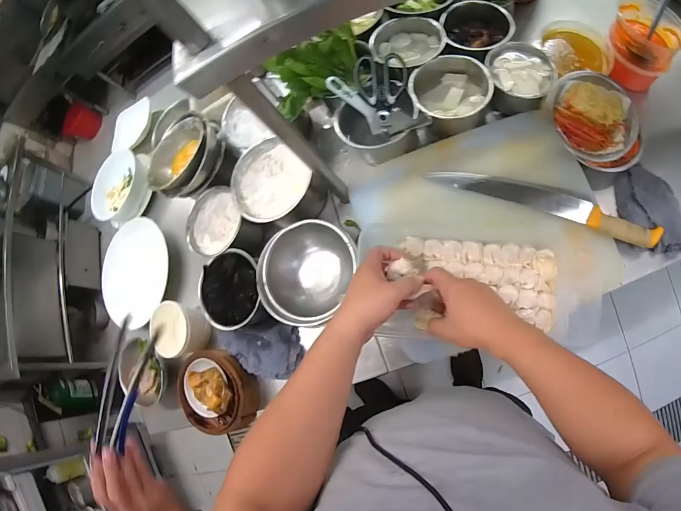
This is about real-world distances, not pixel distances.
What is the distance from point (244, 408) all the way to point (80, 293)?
179.3 cm

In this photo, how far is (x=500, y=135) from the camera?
60.4 cm

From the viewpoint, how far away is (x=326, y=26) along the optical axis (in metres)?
0.275

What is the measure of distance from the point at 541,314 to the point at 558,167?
0.834 ft

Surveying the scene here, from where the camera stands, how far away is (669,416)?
3.408ft

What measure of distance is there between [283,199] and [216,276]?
0.183 metres

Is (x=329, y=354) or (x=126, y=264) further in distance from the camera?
(x=126, y=264)

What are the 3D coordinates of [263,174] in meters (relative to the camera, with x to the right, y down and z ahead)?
(-0.147, -0.150, 0.696)

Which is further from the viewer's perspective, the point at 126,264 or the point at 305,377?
the point at 126,264

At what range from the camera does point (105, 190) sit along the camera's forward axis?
91.4 cm

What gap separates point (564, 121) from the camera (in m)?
0.513

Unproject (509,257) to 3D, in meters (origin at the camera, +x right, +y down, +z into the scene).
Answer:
(0.255, 0.001, 0.537)

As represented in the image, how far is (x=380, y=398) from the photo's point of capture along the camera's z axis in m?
1.389

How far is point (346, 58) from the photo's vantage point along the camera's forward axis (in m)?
0.676

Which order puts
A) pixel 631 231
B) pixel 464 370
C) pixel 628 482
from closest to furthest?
pixel 628 482 < pixel 631 231 < pixel 464 370

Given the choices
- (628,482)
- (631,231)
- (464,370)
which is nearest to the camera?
(628,482)

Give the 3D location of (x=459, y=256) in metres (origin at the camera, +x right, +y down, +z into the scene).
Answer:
(0.180, 0.001, 0.559)

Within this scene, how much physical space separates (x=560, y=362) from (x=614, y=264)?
10.05 inches

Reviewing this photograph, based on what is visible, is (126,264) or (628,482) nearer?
(628,482)

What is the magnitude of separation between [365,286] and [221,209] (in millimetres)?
410

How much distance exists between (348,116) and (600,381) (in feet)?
1.897

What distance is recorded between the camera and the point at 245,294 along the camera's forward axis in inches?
24.63

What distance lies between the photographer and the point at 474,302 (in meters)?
0.448
